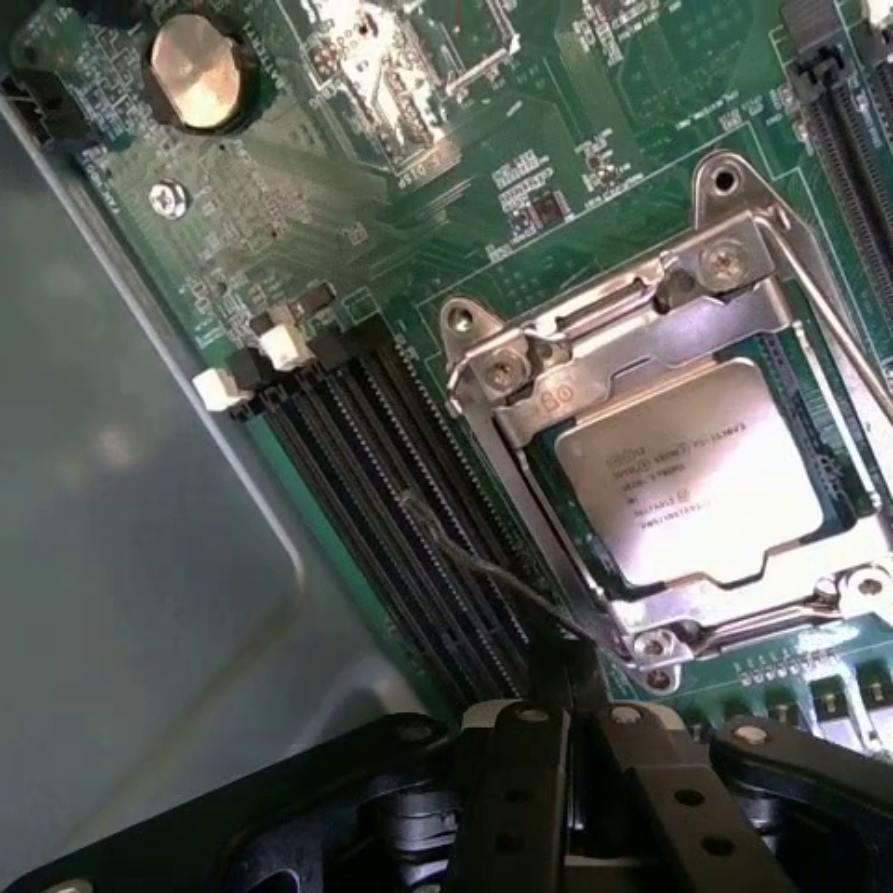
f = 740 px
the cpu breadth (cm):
4.3
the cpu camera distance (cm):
14.1
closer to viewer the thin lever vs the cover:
cover
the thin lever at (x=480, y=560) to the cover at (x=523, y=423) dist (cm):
3.9
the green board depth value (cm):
12.6
